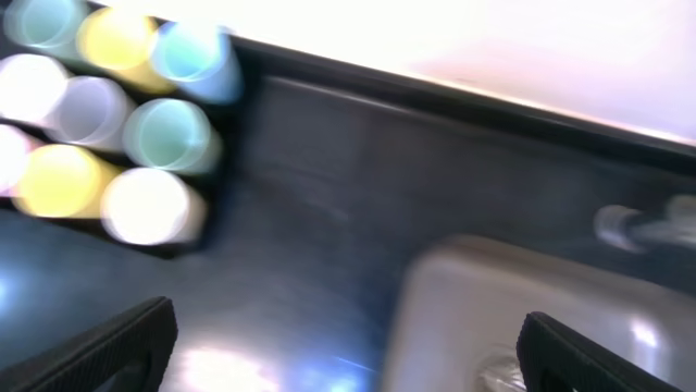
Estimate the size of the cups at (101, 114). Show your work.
True span ≈ 7.5 cm
Edge pixels: (58, 104), (125, 121)
Span in pixels = √((125 - 58)² + (121 - 104)²) = 69 px
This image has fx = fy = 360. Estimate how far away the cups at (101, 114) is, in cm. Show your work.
Depth = focal length × true span / span in pixels = 360 × 7.5 / 69 = 39.1 cm
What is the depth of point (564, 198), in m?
0.417
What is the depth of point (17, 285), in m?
0.426
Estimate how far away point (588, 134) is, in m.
0.391
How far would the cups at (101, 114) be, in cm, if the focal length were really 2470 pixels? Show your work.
Depth = focal length × true span / span in pixels = 2470 × 7.5 / 69 = 268.5 cm
